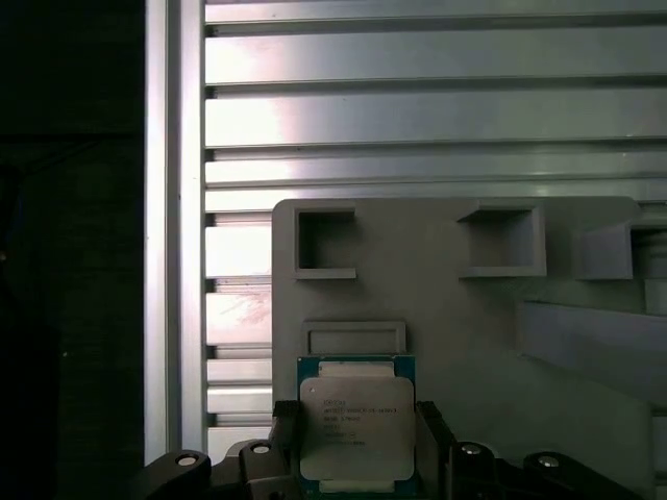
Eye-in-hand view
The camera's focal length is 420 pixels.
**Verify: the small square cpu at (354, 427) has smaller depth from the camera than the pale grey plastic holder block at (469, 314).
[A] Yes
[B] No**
A

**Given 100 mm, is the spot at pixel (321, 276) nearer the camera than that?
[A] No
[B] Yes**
A

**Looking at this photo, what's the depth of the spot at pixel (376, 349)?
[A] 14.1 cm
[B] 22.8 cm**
B

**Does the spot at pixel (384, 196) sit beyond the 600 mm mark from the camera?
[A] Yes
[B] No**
B

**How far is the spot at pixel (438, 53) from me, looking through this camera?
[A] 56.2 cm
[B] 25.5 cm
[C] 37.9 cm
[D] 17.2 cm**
B

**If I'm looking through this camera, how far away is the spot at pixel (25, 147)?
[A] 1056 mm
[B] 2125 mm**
A

